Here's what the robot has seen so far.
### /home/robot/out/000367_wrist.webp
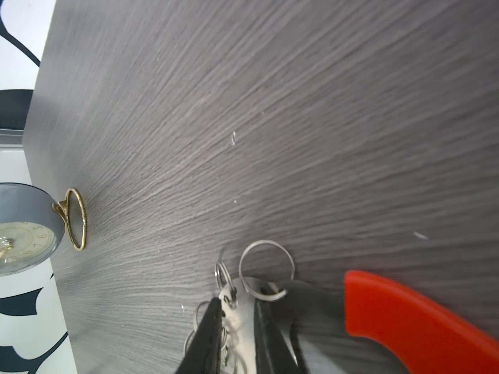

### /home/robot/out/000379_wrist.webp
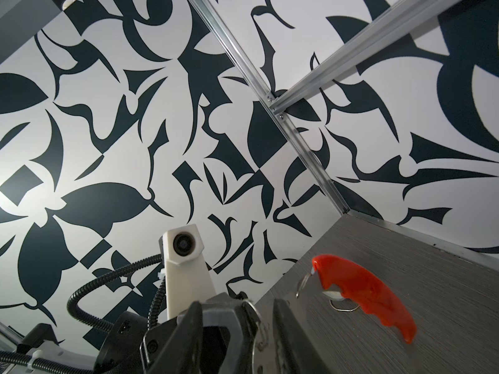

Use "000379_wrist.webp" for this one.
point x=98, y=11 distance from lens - 54.7 cm.
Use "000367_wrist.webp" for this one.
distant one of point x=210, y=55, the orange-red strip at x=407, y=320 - Point x=210, y=55.
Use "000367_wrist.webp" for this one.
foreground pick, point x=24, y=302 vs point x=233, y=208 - Point x=233, y=208.
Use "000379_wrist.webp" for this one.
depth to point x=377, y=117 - 40.0 cm.
